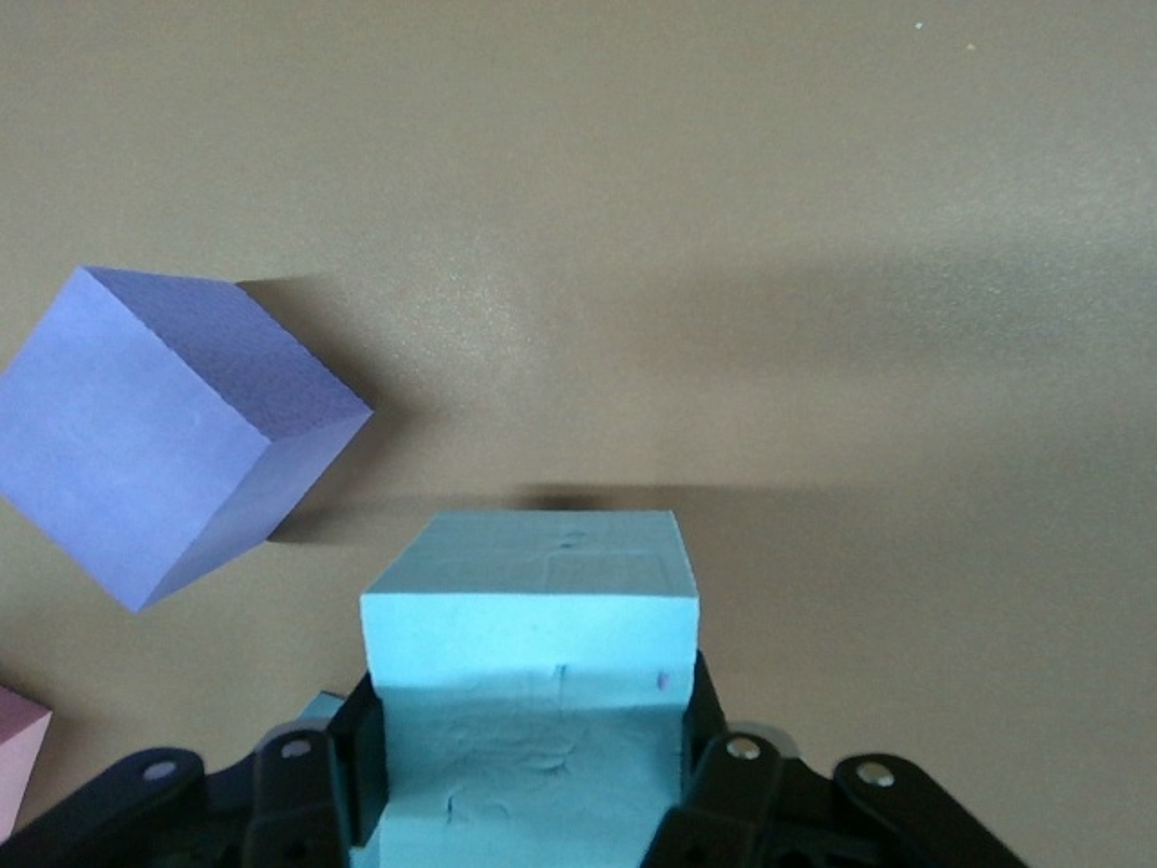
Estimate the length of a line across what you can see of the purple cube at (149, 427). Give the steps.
Actual size ≈ 8.3 cm
Edge pixels: (50, 537), (261, 306)
Size in pixels = √((261 - 50)² + (537 - 306)²) = 313 px
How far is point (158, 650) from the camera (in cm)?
24.1
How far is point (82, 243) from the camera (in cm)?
22.0
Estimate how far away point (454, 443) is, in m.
0.218
